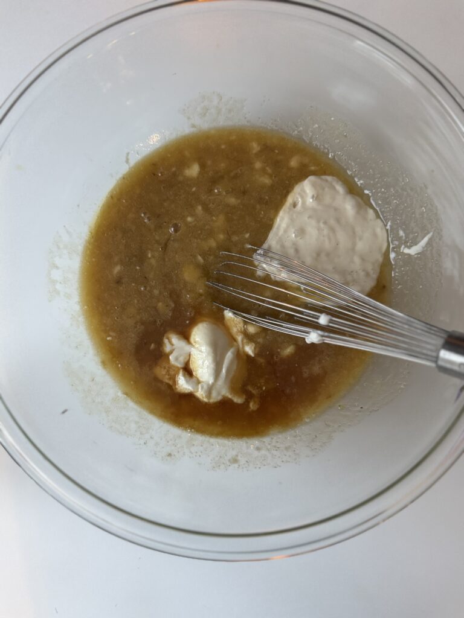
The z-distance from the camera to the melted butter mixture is 34.2 cm.
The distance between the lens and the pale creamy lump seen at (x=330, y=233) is 33.4 cm.
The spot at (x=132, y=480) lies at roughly 32.9 cm from the camera.
